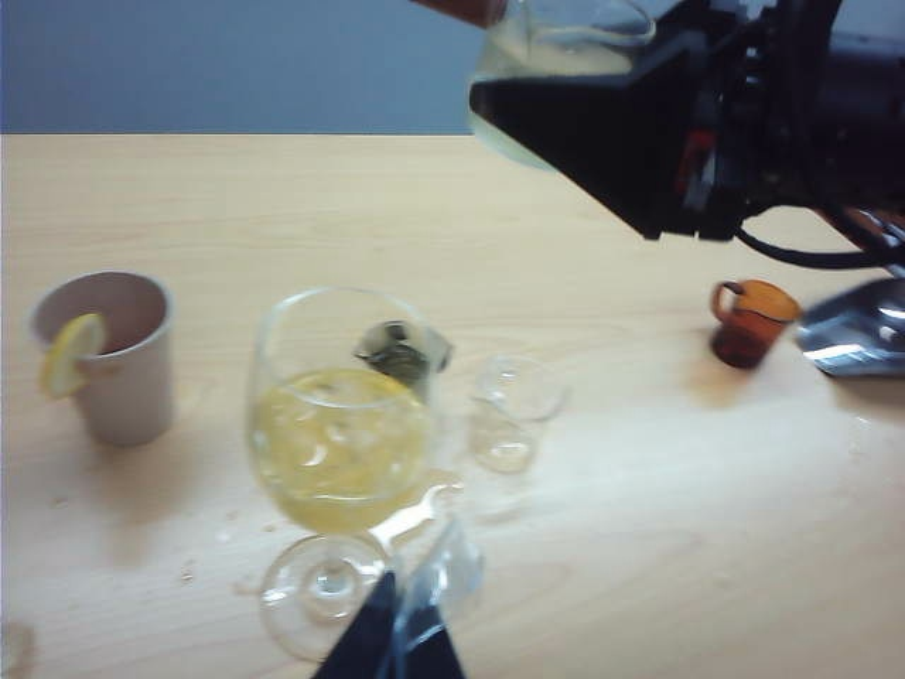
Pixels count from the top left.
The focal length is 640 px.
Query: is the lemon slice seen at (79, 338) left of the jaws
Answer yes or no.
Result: Yes
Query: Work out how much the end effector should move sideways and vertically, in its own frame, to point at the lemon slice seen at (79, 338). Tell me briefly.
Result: Go 19.4cm left and 8.3cm down.
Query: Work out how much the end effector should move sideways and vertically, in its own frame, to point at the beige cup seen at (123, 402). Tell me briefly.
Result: It's 19.5cm left and 13.7cm down.
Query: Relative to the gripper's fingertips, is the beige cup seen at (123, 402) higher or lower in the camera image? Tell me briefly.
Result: In the camera image, the beige cup seen at (123, 402) appears higher than the gripper's fingertips.
